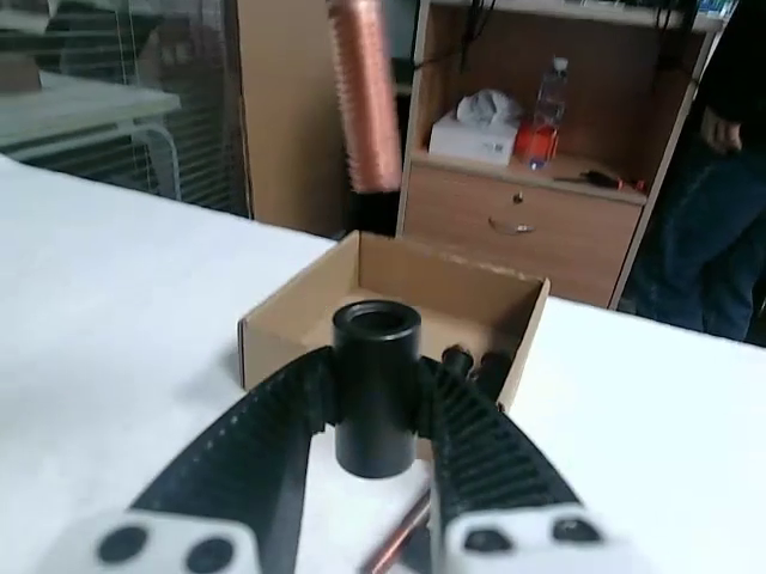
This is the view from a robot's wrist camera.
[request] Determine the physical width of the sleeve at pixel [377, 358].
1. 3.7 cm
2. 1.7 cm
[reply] 2
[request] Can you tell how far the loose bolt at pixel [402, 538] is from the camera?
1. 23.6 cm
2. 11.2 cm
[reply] 1
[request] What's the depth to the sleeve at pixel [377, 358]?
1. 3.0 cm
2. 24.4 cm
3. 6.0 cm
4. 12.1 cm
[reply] 4
